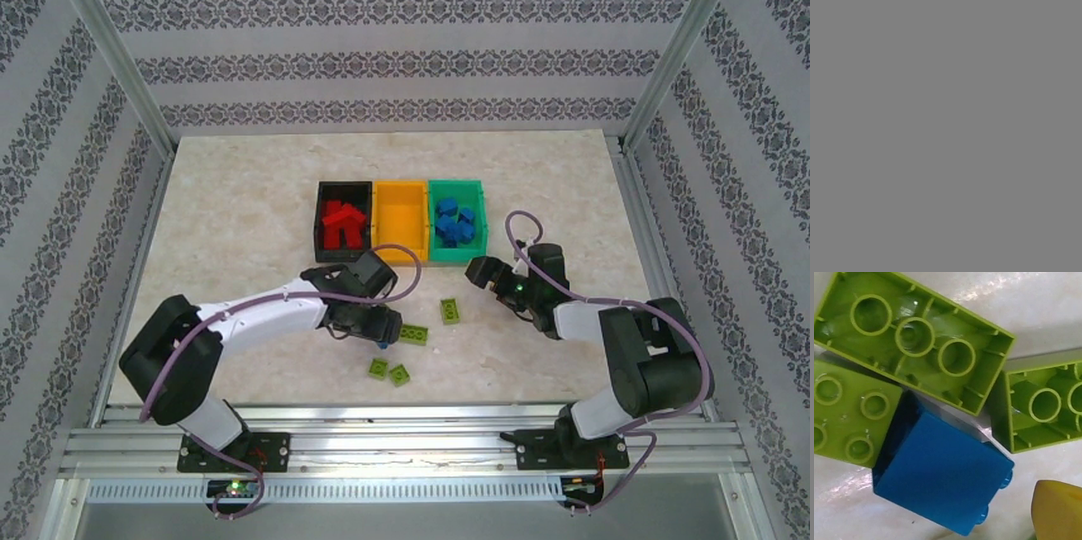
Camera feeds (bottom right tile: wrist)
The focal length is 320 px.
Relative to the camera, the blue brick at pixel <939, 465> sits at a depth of 10.4 cm.
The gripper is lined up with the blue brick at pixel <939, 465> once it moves 0.6 cm right and 0.1 cm up.
